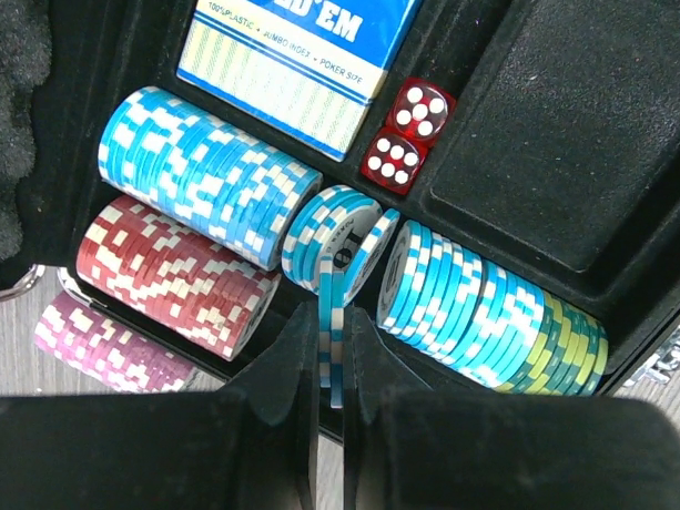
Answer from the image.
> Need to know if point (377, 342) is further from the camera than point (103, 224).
No.
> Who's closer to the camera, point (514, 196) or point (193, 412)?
point (193, 412)
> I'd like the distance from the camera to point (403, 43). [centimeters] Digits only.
15.3
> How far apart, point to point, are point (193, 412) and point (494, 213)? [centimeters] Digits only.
16.0
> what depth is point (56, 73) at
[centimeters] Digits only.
15.8
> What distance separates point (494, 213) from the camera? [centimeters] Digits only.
17.8
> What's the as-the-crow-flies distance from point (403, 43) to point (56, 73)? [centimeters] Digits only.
11.6
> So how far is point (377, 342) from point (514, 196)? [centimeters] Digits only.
9.5
